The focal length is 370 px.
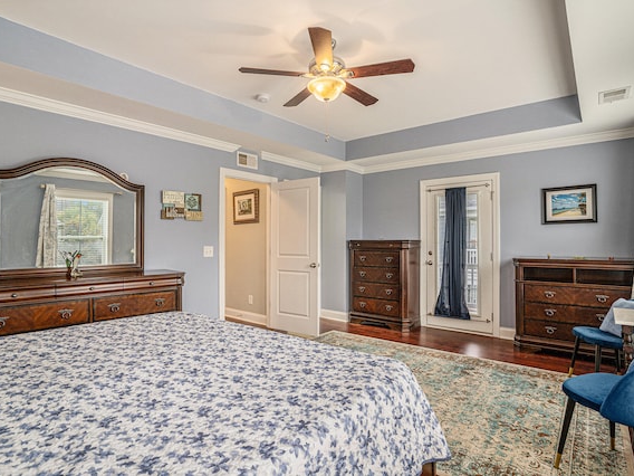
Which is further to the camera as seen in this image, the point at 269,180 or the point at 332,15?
the point at 269,180

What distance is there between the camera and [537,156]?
4.33m

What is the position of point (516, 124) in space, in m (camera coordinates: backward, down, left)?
(-3.88, -1.17, -2.06)

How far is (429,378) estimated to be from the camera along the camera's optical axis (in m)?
3.16

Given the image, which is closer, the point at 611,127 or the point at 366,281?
the point at 611,127

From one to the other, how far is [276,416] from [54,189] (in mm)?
3009

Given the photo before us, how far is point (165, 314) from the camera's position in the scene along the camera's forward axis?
2310 millimetres

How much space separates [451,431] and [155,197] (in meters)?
3.24

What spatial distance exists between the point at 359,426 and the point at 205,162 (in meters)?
3.64

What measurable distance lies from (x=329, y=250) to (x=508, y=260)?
94.7 inches

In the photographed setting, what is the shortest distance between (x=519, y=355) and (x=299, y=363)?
3.27m

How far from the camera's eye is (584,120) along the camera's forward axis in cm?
352

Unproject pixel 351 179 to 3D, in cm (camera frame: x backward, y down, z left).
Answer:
(-555, -87, -50)

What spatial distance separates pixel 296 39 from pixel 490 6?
1230 mm

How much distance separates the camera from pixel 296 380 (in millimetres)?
1271

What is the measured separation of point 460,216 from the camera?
4818mm

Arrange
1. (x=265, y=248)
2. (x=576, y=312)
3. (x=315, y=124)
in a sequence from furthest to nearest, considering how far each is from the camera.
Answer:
1. (x=265, y=248)
2. (x=315, y=124)
3. (x=576, y=312)

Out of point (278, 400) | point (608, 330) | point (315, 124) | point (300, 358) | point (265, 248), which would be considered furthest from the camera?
point (265, 248)

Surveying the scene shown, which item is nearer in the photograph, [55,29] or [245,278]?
[55,29]

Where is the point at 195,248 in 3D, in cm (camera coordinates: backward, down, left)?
(-406, 11, 132)

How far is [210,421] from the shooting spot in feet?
3.19

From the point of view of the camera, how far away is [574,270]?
148 inches

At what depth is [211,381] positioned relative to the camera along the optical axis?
1237mm
